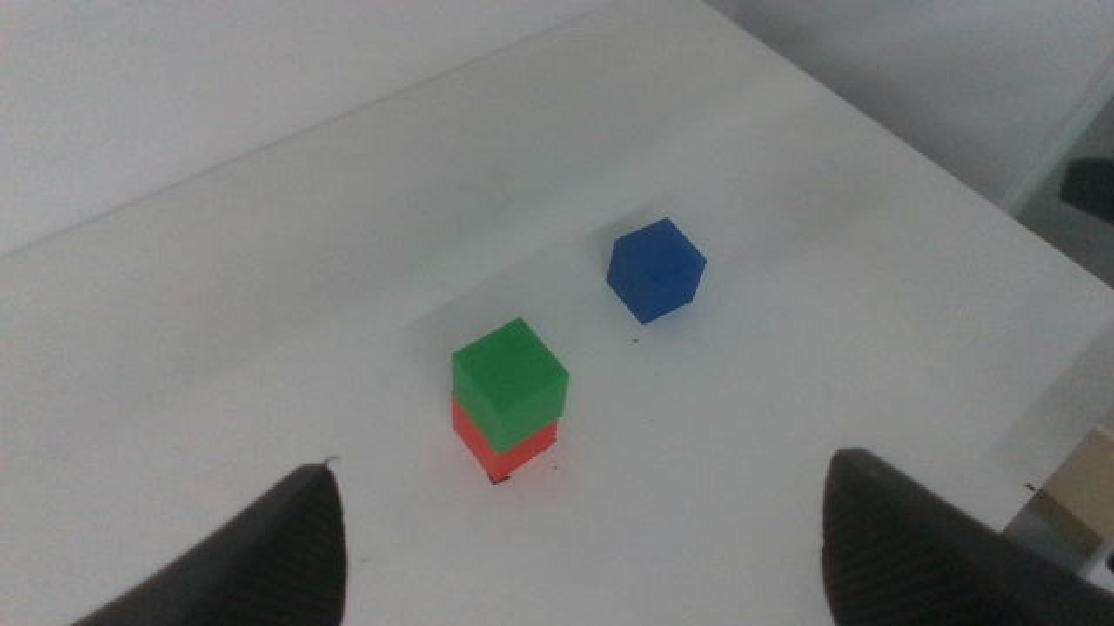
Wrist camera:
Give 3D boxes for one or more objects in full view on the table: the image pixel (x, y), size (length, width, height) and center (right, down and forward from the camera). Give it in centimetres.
blue cube: [655, 270], [5.8, 5.4, 4.9], [7.3, -2.5, 59.0] cm

